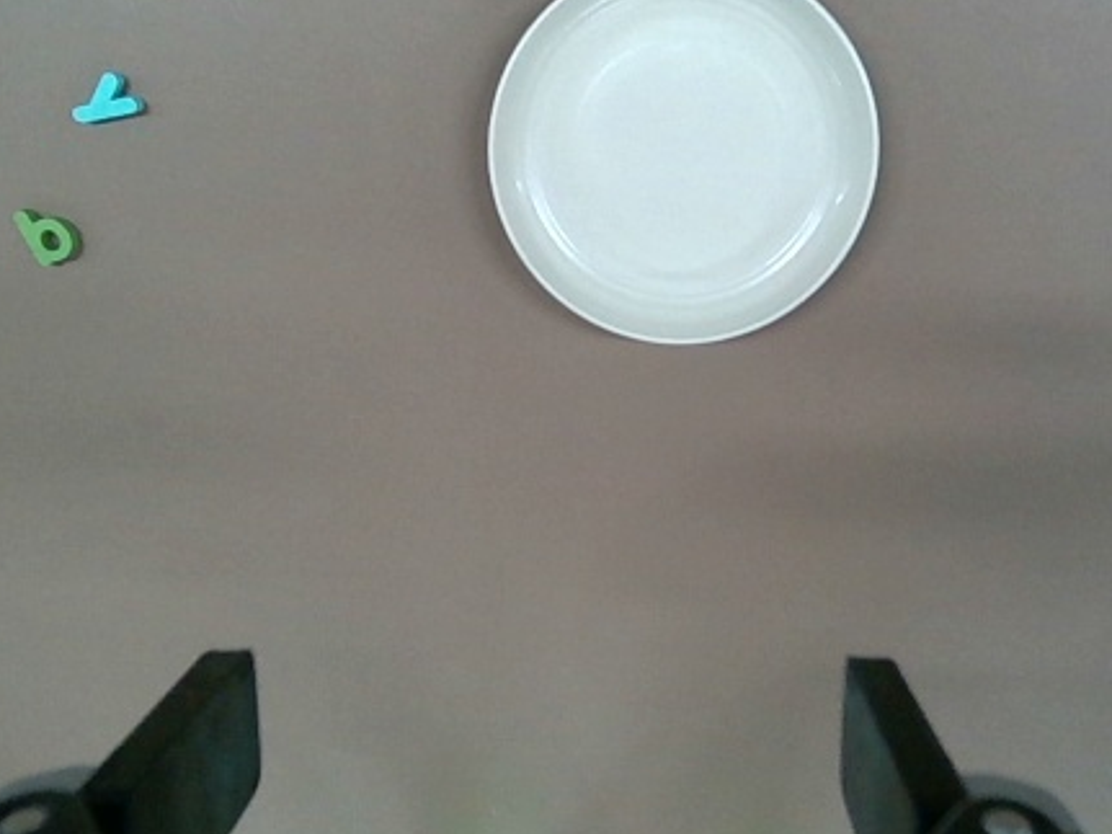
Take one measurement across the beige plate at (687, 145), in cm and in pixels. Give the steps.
Real size ≈ 19.8 cm
Opposite edges: (488, 148), (878, 148)
Size in the image = 878 - 488 = 390 px
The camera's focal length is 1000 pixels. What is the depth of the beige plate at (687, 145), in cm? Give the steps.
Depth = focal length · real size / size in the image = 1000 · 19.8 / 390 = 50.8 cm
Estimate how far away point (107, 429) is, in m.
0.577
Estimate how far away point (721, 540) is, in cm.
58.7
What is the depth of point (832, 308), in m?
0.550
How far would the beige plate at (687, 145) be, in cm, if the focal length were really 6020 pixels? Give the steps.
Depth = focal length · real size / size in the image = 6020 · 19.8 / 390 = 305.6 cm
